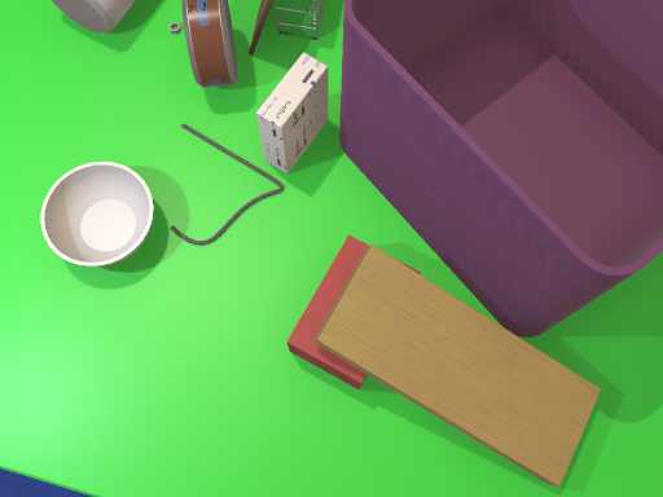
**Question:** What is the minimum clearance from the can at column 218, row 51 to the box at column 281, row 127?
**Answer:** 5.5 cm.

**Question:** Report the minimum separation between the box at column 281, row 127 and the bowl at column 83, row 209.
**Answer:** 10.0 cm.

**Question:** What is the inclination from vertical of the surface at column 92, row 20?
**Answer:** 0°.

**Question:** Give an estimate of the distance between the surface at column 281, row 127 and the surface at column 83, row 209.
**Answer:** 19.5 cm.

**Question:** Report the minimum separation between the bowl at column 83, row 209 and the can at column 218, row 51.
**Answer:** 9.5 cm.

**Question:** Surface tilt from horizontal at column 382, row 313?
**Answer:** 15°.

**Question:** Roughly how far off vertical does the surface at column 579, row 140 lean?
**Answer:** 90°.

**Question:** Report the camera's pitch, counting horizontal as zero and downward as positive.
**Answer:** 72°.

